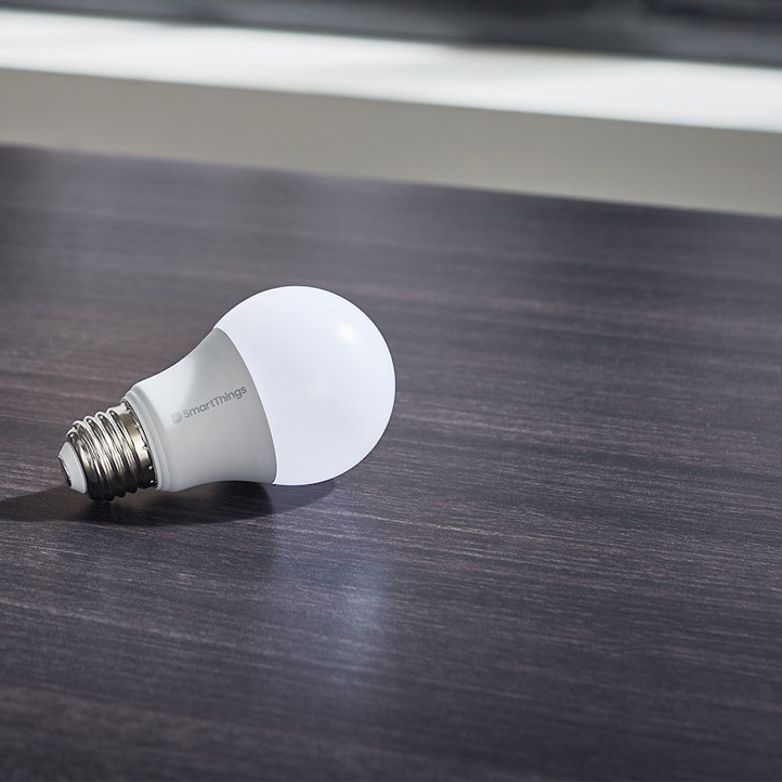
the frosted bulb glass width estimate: 5 centimeters
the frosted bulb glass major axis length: 11 centimeters
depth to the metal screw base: 65 centimeters
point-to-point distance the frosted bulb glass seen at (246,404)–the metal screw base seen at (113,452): 4 centimeters
